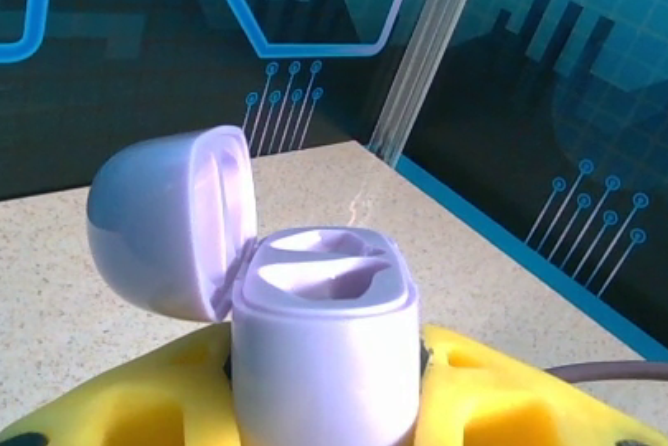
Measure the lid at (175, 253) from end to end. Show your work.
Actual span ≈ 2.1 cm
Edge pixels: (164, 138), (182, 318)
Span in pixels = sqrt((182 - 164)^2 + (318 - 138)^2) = 181 px
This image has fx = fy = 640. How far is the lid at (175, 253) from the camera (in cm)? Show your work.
Distance from the camera = focal length * actual span / span in pixels = 640 * 2.1 / 181 = 7.4 cm
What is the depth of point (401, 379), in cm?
6.5
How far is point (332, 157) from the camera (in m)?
0.89
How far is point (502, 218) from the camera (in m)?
0.88
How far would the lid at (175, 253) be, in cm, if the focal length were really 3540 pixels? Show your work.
Distance from the camera = focal length * actual span / span in pixels = 3540 * 2.1 / 181 = 41.1 cm
